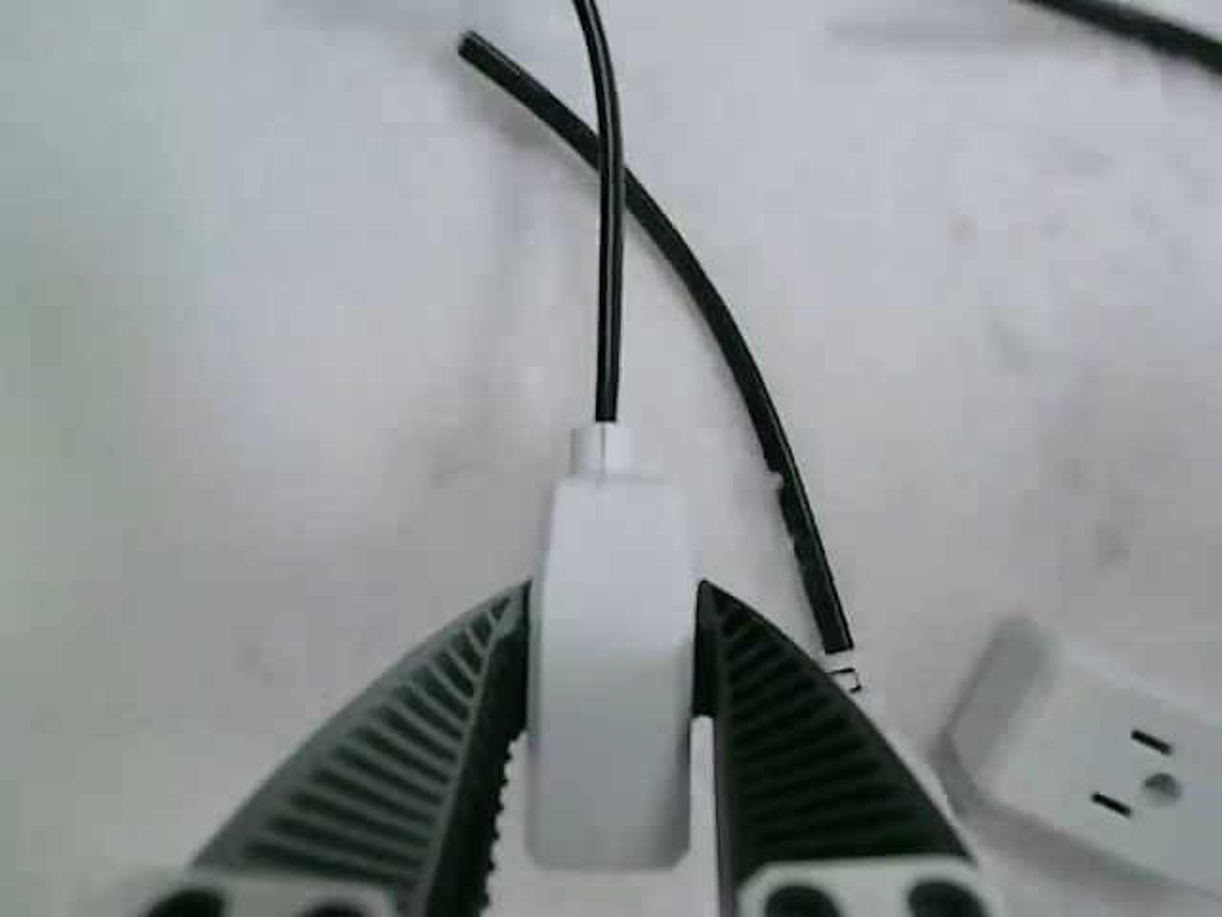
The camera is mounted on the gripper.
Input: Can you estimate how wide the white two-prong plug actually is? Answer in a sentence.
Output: The width of the white two-prong plug is 21 millimetres.
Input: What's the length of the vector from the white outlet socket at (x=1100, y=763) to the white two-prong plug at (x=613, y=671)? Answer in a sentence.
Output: Going straight from the white outlet socket to the white two-prong plug covers 83 millimetres.
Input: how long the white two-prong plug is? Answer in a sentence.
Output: The maximum extent of the white two-prong plug is roughly 57 millimetres.
